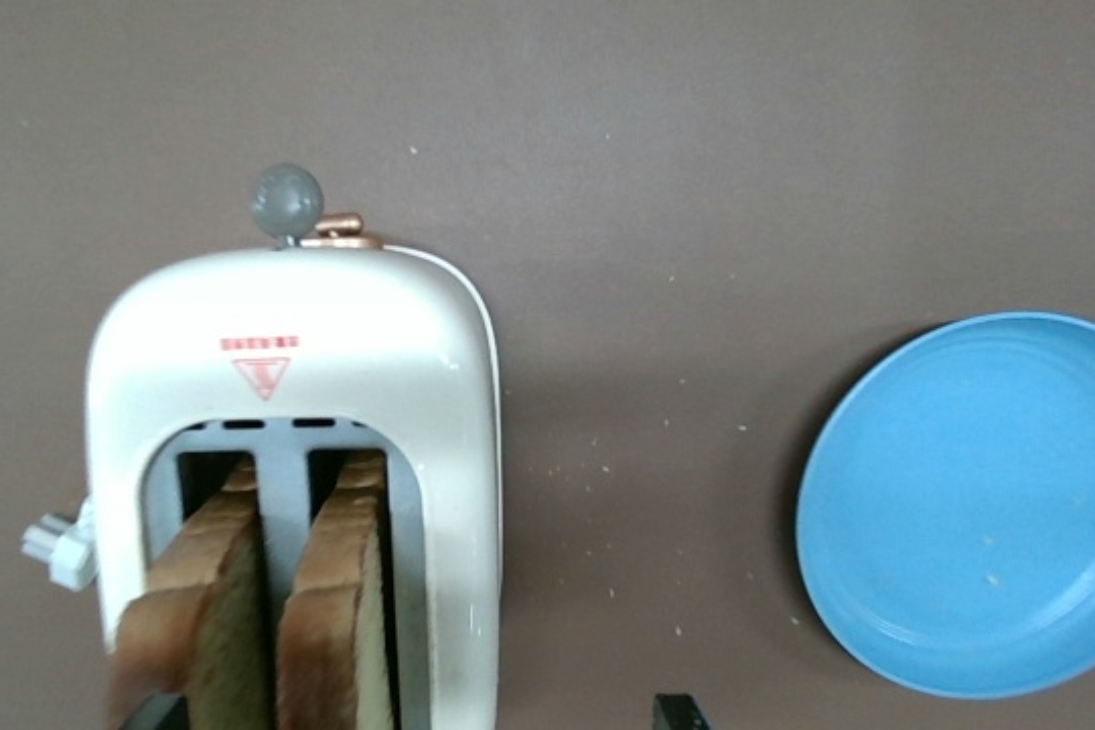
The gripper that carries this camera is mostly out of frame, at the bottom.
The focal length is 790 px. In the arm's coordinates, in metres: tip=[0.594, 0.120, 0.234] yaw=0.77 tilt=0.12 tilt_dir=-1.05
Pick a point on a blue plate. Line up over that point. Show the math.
Blue plate: pixel (956, 518)
Spot straight below the gripper: (448, 554)
Error right in the image: about 0.251 m
Error up in the image: about -0.046 m, after correcting for the viewing angle (in raw pixels, the point is above the landing spot)
Image right, in the arm's axes = (cos(yaw), sin(yaw)) = (cos(0.77), sin(0.77)) = (0.718, 0.696)
Image up, in the arm's axes = (-sin(yaw), cos(yaw)) = (-0.696, 0.718)
Move = error right * image right + error up * image up = 0.251 * (0.718, 0.696) + (-0.046) * (-0.696, 0.718) = (0.212, 0.142) m
Goal = tip + move = (0.594, 0.120) + (0.212, 0.142) = (0.806, 0.262) m
Distance to move = sqrt(0.212^2 + 0.142^2) = 0.255 m
Lined up to begin with (within 0.02 m)? 0.255 >= 0.02, so no
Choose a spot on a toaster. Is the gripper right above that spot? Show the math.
Toaster: pixel (329, 343)
Spot straight below the gripper: (448, 554)
Error right in the image: about -0.034 m
Error up in the image: about 0.068 m
Image right, in the arm's axes = (cos(yaw), sin(yaw)) = (cos(0.77), sin(0.77)) = (0.718, 0.696)
Image up, in the arm's axes = (-sin(yaw), cos(yaw)) = (-0.696, 0.718)
Move = error right * image right + error up * image up = -0.034 * (0.718, 0.696) + 0.068 * (-0.696, 0.718) = (-0.072, 0.025) m
Goal = tip + move = (0.594, 0.120) + (-0.072, 0.025) = (0.522, 0.145) m
Distance to move = sqrt((-0.072)^2 + 0.025^2) = 0.076 m
Lined up (within 0.02 m)? 0.076 >= 0.02, so no
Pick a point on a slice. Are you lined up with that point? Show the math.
Slice: pixel (333, 674)
Spot straight below the gripper: (448, 554)
Error right in the image: about -0.024 m
Error up in the image: about -0.005 m
Image right, in the arm's axes = (cos(yaw), sin(yaw)) = (cos(0.77), sin(0.77)) = (0.718, 0.696)
Image up, in the arm's axes = (-sin(yaw), cos(yaw)) = (-0.696, 0.718)
Move = error right * image right + error up * image up = -0.024 * (0.718, 0.696) + (-0.005) * (-0.696, 0.718) = (-0.014, -0.020) m
Goal = tip + move = (0.594, 0.120) + (-0.014, -0.020) = (0.580, 0.100) m
Distance to move = sqrt((-0.014)^2 + (-0.020)^2) = 0.024 m
Lined up (within 0.02 m)? 0.024 >= 0.02, so no
